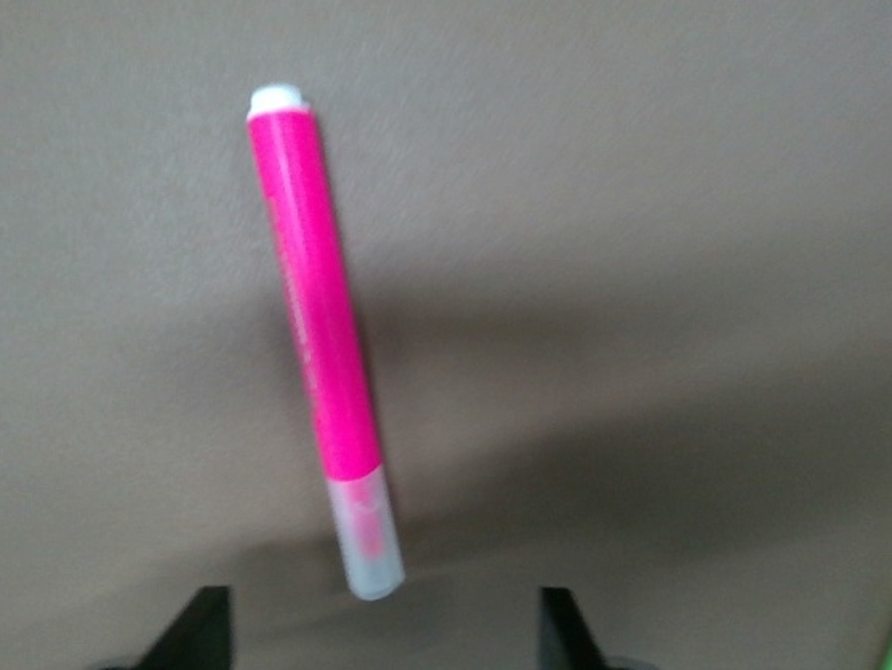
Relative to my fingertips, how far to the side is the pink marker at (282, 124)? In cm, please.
2 left
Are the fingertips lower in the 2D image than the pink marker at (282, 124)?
yes
